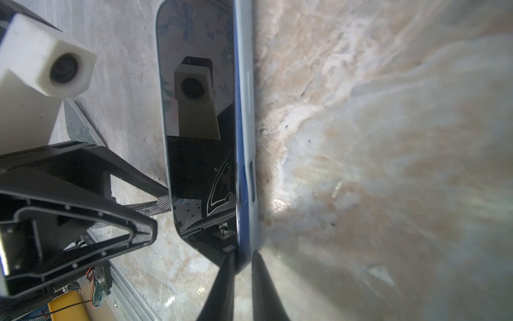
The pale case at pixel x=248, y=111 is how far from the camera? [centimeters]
~8.9 cm

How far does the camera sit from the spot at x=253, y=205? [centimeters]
~9.7 cm

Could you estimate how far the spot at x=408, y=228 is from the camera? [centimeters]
~6.4 cm

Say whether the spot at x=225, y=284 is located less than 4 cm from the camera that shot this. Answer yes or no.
no

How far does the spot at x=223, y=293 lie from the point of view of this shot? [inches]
~2.6 in

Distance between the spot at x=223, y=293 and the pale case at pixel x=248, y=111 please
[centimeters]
~7.3 cm

